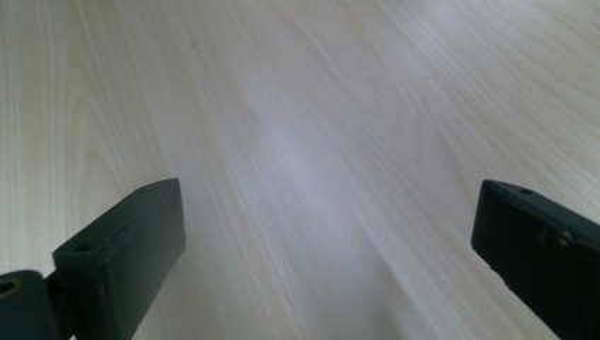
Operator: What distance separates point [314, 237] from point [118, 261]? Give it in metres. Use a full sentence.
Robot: Point [118, 261] lies at a distance from point [314, 237] of about 0.102 m.
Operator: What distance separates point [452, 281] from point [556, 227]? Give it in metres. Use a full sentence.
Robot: Point [556, 227] lies at a distance from point [452, 281] of about 0.088 m.
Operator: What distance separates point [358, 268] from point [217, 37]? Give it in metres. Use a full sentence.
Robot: Point [217, 37] lies at a distance from point [358, 268] of about 0.179 m.
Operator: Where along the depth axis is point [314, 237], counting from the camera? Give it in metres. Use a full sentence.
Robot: From the viewpoint of this photo, point [314, 237] is 0.152 m away.
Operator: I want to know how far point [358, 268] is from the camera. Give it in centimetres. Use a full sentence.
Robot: The range from the camera to point [358, 268] is 14.5 cm.
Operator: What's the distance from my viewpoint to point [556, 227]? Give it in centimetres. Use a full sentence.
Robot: In camera coordinates, point [556, 227] has a depth of 6.6 cm.
